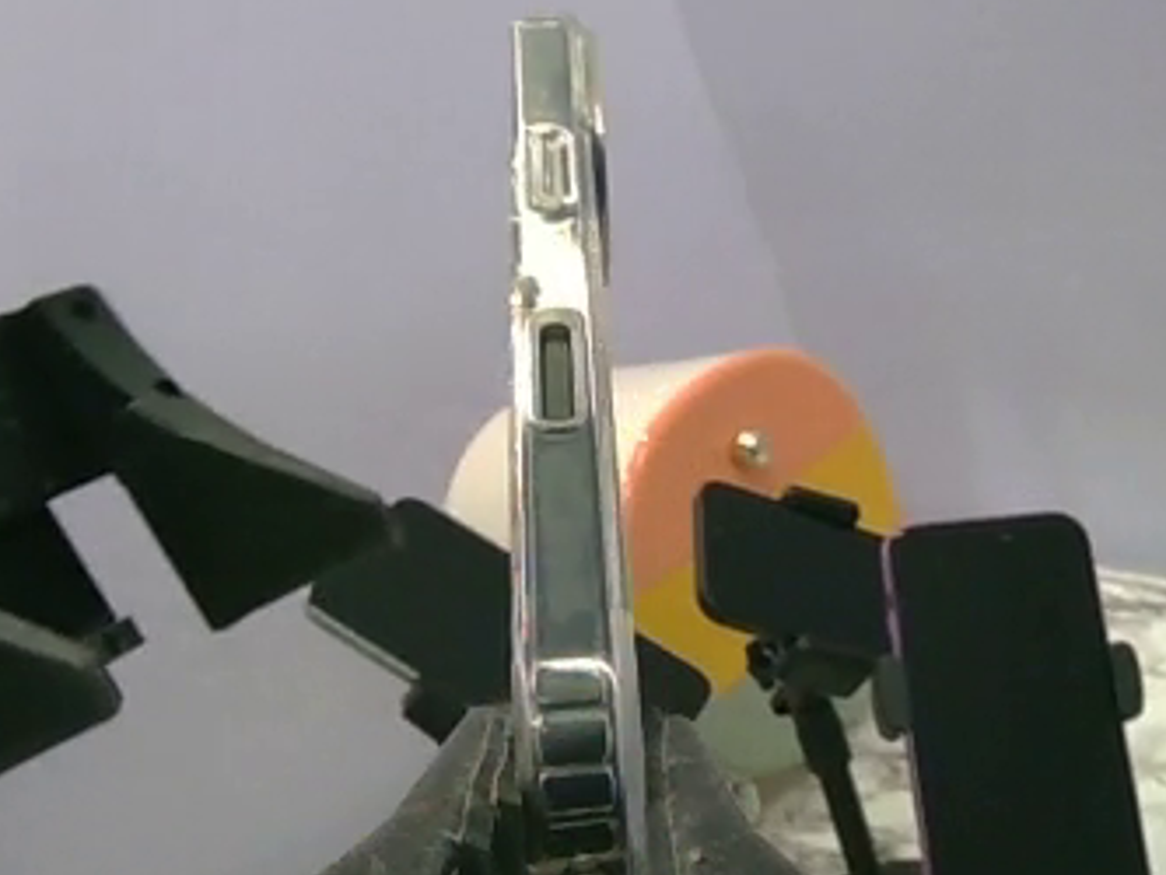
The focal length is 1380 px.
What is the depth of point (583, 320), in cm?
14.3
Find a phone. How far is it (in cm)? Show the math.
Location: (1027, 806)
Endpoints: (908, 758), (1123, 728)
Span in pixels = √((1123 − 908)² + (758 − 728)²) = 217 px
Actual span ≈ 7.1 cm
Depth = focal length × actual span ÷ span in pixels = 1380 × 7.1 ÷ 217 = 45.2 cm
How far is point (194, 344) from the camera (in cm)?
84.5
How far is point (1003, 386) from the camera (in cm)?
93.6
